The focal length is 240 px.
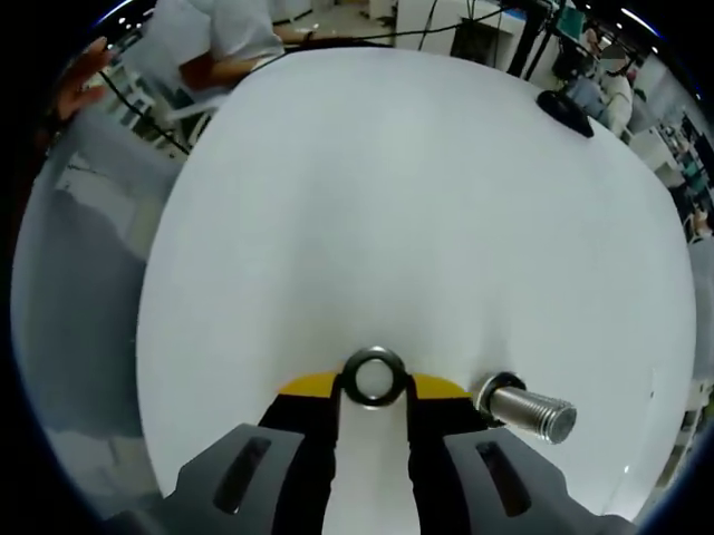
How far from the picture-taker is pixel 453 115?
175mm

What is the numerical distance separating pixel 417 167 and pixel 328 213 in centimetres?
7.3

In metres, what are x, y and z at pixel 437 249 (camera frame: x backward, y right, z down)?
(-0.139, 0.045, -0.014)

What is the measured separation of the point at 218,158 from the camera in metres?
0.167

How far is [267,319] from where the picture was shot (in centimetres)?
12.9

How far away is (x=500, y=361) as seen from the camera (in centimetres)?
12.0

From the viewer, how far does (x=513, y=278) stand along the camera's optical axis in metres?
0.133

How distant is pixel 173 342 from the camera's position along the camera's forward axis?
125 millimetres

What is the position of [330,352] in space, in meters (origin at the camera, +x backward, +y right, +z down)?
(-0.124, -0.018, 0.044)

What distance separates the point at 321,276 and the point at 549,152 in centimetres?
25.7

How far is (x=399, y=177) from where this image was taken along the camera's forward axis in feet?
0.504

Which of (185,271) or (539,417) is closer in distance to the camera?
(539,417)

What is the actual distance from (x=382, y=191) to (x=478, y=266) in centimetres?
7.9

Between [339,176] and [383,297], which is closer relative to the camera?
[383,297]

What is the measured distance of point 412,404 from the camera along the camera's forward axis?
0.273 ft

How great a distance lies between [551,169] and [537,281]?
0.416 ft

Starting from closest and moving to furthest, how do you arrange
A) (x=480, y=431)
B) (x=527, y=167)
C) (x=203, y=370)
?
1. (x=480, y=431)
2. (x=203, y=370)
3. (x=527, y=167)

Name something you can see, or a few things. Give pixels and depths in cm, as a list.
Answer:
- table (368, 177): 15.4 cm
- bolt (523, 408): 7.6 cm
